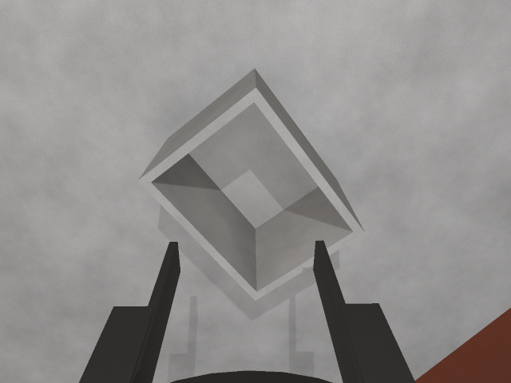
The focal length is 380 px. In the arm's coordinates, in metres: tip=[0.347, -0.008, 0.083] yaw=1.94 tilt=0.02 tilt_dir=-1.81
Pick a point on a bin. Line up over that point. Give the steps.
Bin: pixel (251, 188)
Spot straight below the gripper: (248, 165)
Gap right in the picture ~ 0.003 m
Gap up in the picture ~ -0.019 m
Picture right, in the arm's axes = (cos(yaw), sin(yaw)) = (cos(1.94), sin(1.94)) = (-0.361, 0.933)
Picture up, in the arm's axes = (-sin(yaw), cos(yaw)) = (-0.933, -0.361)
Move = gap right * picture right + gap up * picture up = 0.003 * (-0.361, 0.933) + (-0.019) * (-0.933, -0.361) = (0.017, 0.010) m
New position = tip + move = (0.347, -0.008) + (0.017, 0.010) = (0.364, 0.002) m
Distance to move = sqrt(0.017**2 + 0.010**2) = 0.01972 m
Lined up already (within 0.02 m)? 0.01972 < 0.02, so yes
